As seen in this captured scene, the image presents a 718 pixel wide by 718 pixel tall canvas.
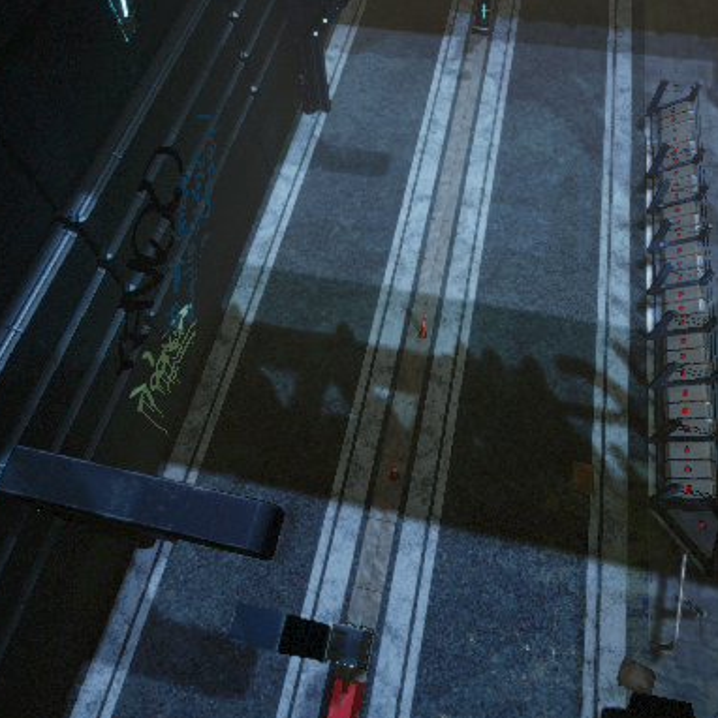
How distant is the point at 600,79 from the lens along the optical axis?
1689 cm

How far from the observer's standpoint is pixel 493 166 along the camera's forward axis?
1578 centimetres

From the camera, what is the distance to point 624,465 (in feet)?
40.7

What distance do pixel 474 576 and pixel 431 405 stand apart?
3427 millimetres

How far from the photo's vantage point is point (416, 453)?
1278cm

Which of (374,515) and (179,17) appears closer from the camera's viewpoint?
(179,17)

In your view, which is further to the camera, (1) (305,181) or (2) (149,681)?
(1) (305,181)

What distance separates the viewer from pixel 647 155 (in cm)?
1558

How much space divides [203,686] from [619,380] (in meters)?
10.1

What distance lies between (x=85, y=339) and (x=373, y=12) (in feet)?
50.9

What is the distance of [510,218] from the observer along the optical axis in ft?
49.3

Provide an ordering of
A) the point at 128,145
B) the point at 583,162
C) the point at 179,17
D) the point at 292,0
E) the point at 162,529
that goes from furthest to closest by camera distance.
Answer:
the point at 583,162 > the point at 292,0 > the point at 179,17 > the point at 128,145 > the point at 162,529

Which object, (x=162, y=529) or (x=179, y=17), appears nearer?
(x=162, y=529)

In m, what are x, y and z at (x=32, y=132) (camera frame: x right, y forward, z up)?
(-4.09, 7.33, 2.87)

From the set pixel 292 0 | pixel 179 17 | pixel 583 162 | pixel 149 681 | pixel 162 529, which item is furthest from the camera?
pixel 583 162

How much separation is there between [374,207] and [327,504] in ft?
24.8

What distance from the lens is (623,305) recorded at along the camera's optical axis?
45.4 ft

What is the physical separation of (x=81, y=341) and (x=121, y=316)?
1046 mm

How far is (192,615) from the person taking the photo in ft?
38.7

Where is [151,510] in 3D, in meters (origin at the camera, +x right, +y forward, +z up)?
(-2.52, 7.62, -1.79)

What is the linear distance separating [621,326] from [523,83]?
8.22m

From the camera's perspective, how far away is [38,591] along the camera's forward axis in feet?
30.8

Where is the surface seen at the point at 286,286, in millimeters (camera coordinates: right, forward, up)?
(-1755, 14615, 1835)
